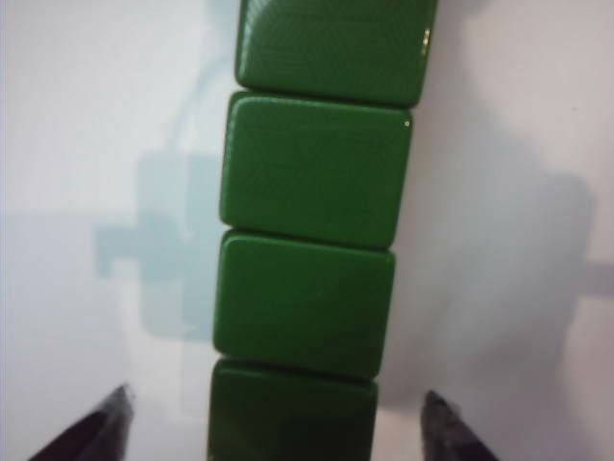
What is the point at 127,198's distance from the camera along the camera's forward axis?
161 millimetres

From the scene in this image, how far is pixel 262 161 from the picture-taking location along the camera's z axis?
106 mm

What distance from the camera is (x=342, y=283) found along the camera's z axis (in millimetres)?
106

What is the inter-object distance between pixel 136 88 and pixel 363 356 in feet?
0.39

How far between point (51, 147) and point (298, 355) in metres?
0.12

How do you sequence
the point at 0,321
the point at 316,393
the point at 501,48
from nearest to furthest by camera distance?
the point at 316,393 < the point at 501,48 < the point at 0,321

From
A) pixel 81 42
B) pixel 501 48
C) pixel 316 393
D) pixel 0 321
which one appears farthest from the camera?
pixel 0 321

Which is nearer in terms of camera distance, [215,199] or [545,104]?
[545,104]

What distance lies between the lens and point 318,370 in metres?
0.11

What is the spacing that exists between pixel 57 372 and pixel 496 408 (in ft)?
0.55

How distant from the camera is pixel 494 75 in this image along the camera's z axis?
0.446 ft

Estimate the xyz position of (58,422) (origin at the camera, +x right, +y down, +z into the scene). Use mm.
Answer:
(-101, 78, 181)

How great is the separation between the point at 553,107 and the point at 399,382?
10.3cm

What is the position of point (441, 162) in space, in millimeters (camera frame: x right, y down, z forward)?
(44, -22, 142)

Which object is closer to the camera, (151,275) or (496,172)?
(496,172)

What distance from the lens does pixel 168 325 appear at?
0.545 feet

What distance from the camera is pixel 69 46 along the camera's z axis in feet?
0.51

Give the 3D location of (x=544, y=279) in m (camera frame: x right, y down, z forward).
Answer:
(0.077, 0.016, 0.142)

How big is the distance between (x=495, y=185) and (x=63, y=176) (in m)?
0.15

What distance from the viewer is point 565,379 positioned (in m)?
0.14

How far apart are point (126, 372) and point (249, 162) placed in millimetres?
112

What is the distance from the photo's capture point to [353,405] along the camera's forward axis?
111mm
